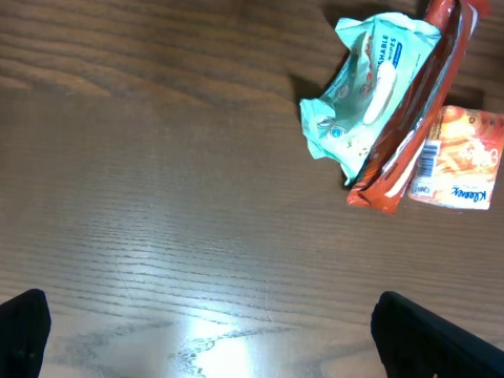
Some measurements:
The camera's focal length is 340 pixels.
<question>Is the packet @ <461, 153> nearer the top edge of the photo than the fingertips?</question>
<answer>yes</answer>
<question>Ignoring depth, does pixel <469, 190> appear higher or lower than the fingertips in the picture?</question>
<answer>higher</answer>
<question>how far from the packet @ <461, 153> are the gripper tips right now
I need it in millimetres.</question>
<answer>251 mm</answer>
